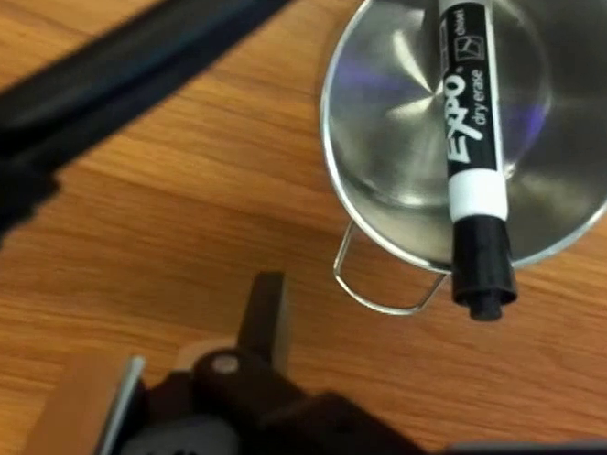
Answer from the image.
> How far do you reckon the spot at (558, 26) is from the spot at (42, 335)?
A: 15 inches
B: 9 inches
B
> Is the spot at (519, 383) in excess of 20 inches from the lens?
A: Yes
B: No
B
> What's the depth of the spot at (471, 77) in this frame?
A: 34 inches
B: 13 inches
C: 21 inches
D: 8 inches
D
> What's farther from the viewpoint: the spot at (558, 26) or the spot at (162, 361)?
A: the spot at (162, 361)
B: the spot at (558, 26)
A
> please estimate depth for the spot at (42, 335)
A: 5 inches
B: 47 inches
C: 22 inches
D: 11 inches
D
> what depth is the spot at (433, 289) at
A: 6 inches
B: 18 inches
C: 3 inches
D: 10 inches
D
